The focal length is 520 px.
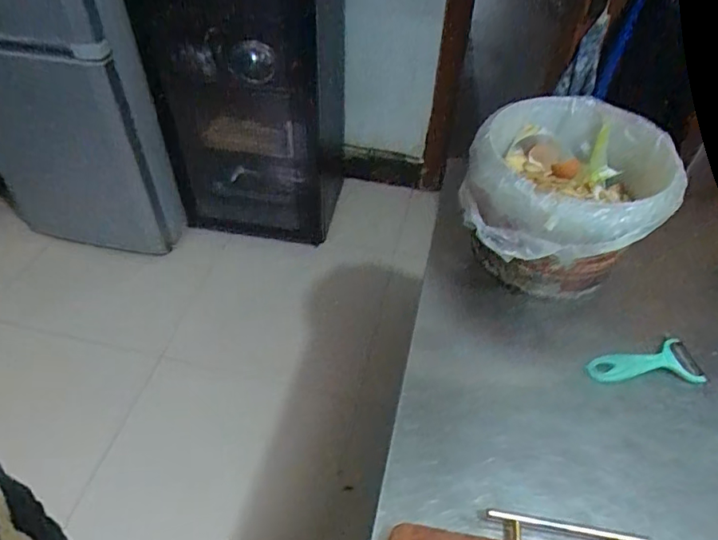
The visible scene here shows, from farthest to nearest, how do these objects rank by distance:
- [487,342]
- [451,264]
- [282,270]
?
[282,270] → [451,264] → [487,342]

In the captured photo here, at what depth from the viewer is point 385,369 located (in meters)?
1.69

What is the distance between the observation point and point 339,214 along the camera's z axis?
210.9cm

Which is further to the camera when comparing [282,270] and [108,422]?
[282,270]

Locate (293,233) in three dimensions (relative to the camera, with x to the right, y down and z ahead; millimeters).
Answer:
(-244, -136, 1956)

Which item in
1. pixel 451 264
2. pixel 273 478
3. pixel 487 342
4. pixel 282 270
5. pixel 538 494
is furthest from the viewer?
pixel 282 270

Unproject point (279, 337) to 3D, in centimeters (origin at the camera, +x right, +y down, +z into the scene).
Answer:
(-28.2, 23.9, 185.2)

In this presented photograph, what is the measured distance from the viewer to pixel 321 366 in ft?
5.80

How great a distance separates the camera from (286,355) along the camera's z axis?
182.2 cm

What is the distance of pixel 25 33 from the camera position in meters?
1.23

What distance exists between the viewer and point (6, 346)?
1701 mm

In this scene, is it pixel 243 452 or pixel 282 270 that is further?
pixel 282 270

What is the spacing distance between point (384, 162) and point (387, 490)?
1621 mm

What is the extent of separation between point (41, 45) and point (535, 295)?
4.238ft

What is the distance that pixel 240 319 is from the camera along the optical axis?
6.241ft

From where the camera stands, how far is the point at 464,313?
69.0cm

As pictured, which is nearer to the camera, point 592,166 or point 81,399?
point 592,166

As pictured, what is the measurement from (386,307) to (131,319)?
96.3 cm

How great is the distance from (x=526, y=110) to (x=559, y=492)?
47.3 centimetres

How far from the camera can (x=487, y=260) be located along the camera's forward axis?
0.73 meters

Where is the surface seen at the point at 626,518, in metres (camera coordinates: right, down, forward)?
(0.268, 0.248, 0.523)

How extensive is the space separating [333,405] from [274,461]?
25.2cm

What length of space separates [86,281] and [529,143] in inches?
71.69
